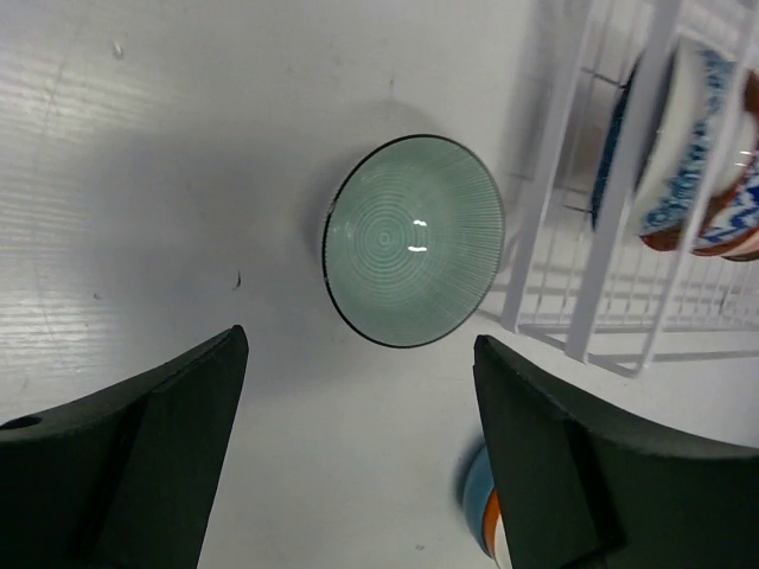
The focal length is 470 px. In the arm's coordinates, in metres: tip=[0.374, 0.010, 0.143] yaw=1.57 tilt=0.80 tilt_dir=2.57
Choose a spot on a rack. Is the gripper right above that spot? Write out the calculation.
Rack: at (588, 293)
Spot straight below the gripper: (254, 269)
Offset right in the image ~ 0.153 m
Offset up in the image ~ -0.007 m
Image right, in the arm's axes = (cos(yaw), sin(yaw)) = (cos(1.57), sin(1.57)) = (0.001, 1.000)
Image up, in the arm's axes = (-sin(yaw), cos(yaw)) = (-1.000, 0.001)
Move = offset right * image right + offset up * image up = 0.153 * (0.001, 1.000) + (-0.007) * (-1.000, 0.001) = (0.007, 0.153) m
New position = tip + move = (0.374, 0.010) + (0.007, 0.153) = (0.381, 0.163) m
Distance to move = sqrt(0.007**2 + 0.153**2) = 0.153 m
Lined up (within 0.02 m)? 0.153 >= 0.02, so no
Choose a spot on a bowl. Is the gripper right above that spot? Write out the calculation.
Bowl: at (694, 106)
Spot straight below the gripper: (254, 269)
Offset right in the image ~ 0.177 m
Offset up in the image ~ 0.087 m
Image right, in the arm's axes = (cos(yaw), sin(yaw)) = (cos(1.57), sin(1.57)) = (0.001, 1.000)
Image up, in the arm's axes = (-sin(yaw), cos(yaw)) = (-1.000, 0.001)
Move = offset right * image right + offset up * image up = 0.177 * (0.001, 1.000) + 0.087 * (-1.000, 0.001) = (-0.087, 0.177) m
New position = tip + move = (0.374, 0.010) + (-0.087, 0.177) = (0.287, 0.187) m
Distance to move = sqrt((-0.087)**2 + 0.177**2) = 0.197 m
Lined up (within 0.02 m)? 0.197 >= 0.02, so no
